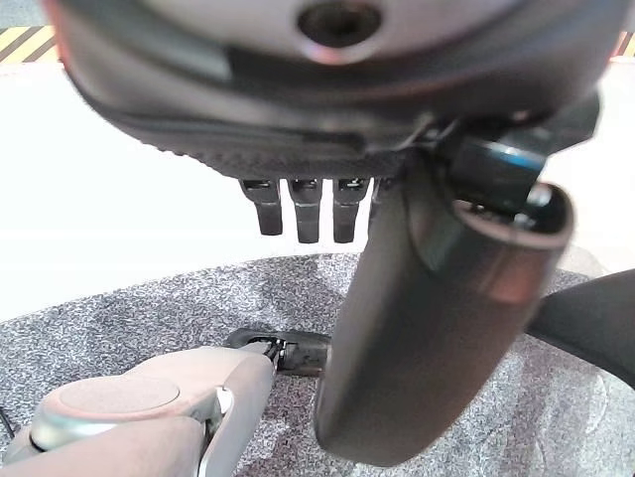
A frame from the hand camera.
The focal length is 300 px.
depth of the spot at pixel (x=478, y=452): 50.0 centimeters
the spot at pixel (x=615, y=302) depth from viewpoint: 39.5 centimeters
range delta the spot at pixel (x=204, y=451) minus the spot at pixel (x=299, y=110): 12.2 centimeters
